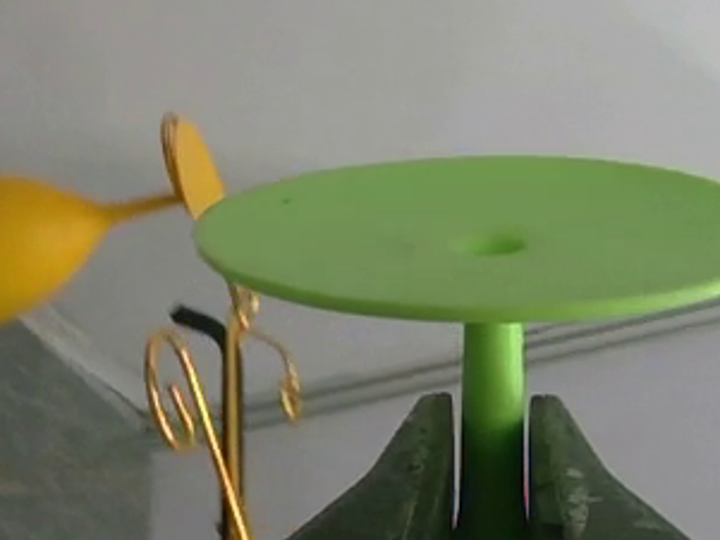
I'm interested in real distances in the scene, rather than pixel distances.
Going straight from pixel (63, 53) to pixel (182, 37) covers 8 centimeters.
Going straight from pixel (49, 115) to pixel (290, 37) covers 18 centimeters.
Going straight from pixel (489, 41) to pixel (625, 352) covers 49 centimeters.
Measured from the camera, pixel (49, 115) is 70 centimeters away.
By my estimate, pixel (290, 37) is 66 centimeters from the camera.
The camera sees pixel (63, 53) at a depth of 65 centimeters.
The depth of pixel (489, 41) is 67 centimeters.
